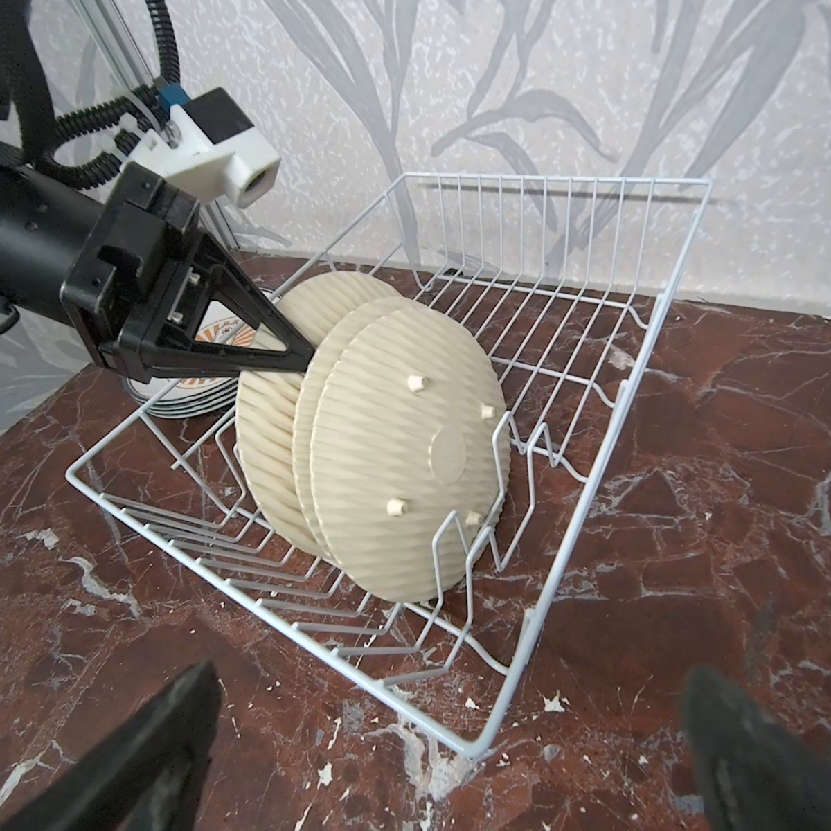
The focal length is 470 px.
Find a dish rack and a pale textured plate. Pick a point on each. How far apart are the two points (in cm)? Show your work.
Dish rack: pixel (550, 261), depth ~ 58.1 cm
Pale textured plate: pixel (401, 442), depth ~ 27.7 cm
Offset in the image plane ~ 25.1 cm
Depth offset = 58.1 - 27.7 = 30.4 cm
Straight-line distance = sqrt(offset in the image plane**2 + depth offset**2) = sqrt(25.1**2 + 30.4**2) = 39.4 cm
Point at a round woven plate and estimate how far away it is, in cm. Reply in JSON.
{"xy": [370, 313], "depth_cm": 29.3}
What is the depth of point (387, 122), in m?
0.561
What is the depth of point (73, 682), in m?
0.352
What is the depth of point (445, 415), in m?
0.301
